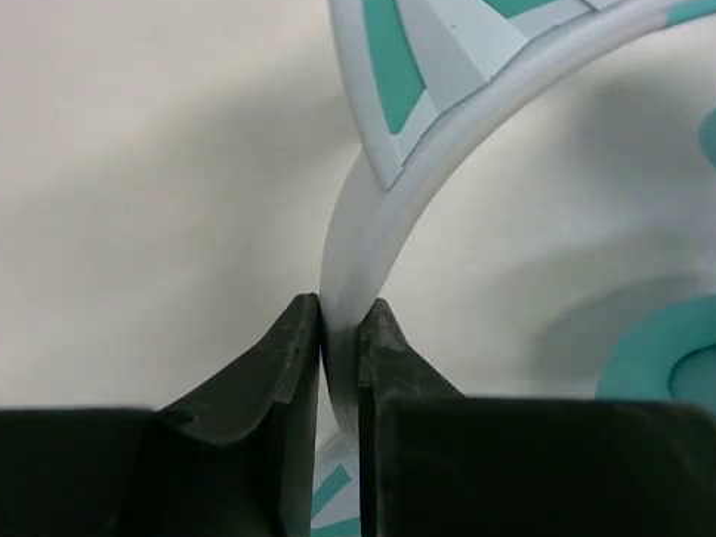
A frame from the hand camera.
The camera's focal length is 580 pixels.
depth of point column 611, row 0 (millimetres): 95
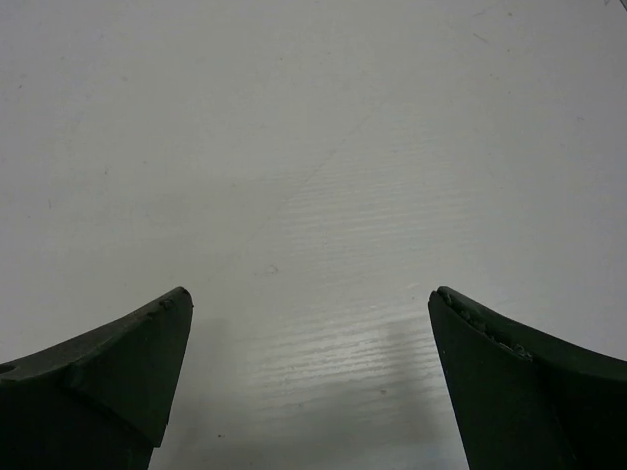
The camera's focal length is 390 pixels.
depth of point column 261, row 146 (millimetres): 228
